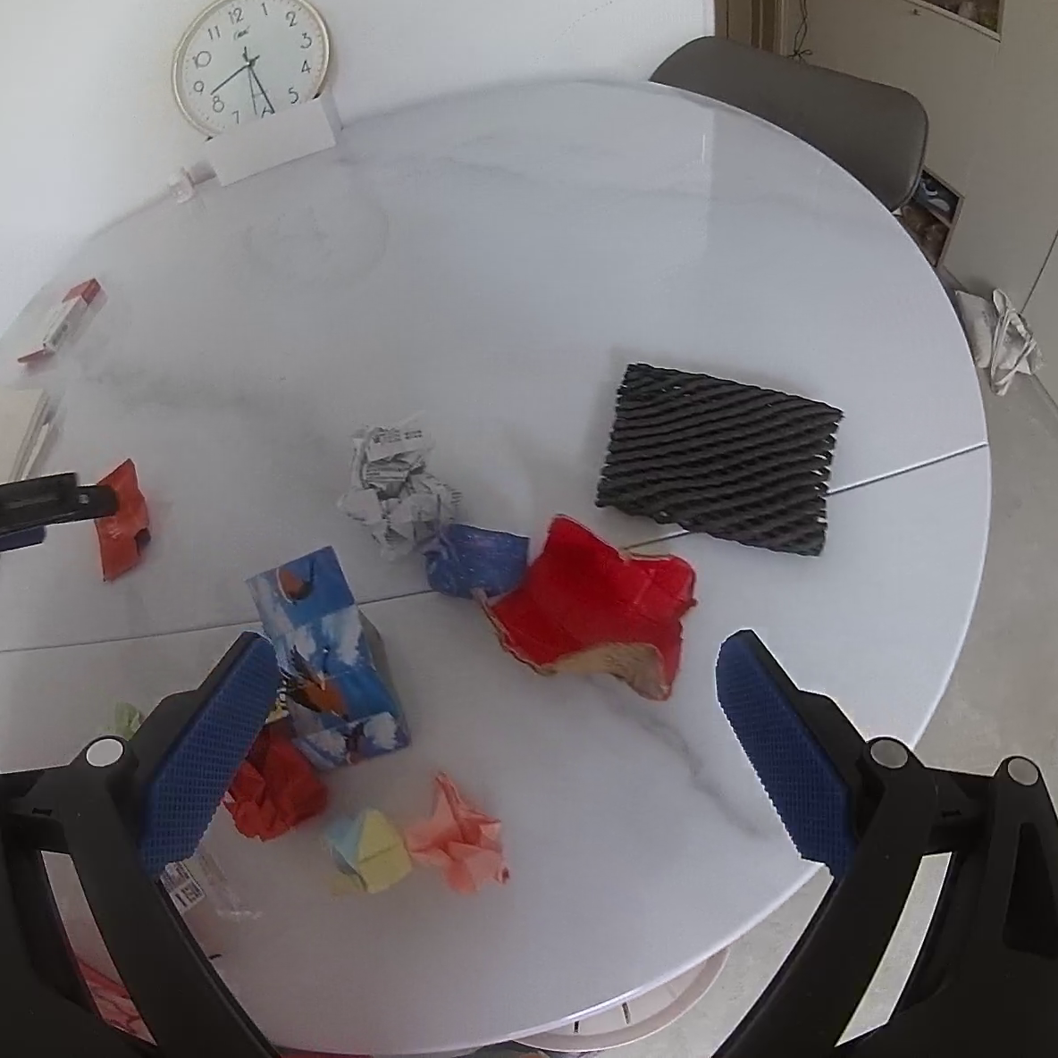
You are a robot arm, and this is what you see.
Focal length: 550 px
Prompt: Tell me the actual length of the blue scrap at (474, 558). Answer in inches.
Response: It measures roughly 2.0 in.

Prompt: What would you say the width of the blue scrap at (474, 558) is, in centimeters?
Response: Somewhere near 3.3 cm.

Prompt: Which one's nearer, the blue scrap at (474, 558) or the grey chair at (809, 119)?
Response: The closer one is the blue scrap.

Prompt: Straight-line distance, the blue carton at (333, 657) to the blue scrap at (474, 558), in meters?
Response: ~0.078 m

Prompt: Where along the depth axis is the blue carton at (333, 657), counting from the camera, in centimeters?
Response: It's roughly 23.0 cm from the lens.

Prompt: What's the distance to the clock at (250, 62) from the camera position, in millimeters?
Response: I'd estimate 565 mm.

